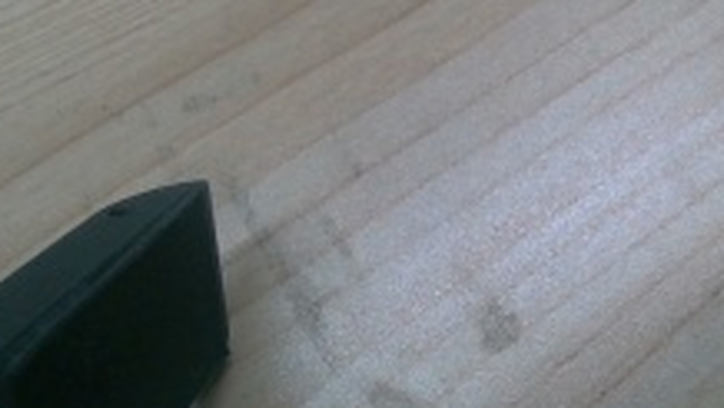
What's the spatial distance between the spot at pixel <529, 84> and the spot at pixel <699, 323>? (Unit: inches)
1.7 in
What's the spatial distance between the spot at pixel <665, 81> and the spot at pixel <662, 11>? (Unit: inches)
0.5 in
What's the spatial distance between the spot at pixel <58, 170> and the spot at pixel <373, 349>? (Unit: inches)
2.2 in
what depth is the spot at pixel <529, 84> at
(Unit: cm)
11.1 cm
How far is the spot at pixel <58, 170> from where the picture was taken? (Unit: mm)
120 mm
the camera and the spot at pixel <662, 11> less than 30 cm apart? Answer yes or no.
yes
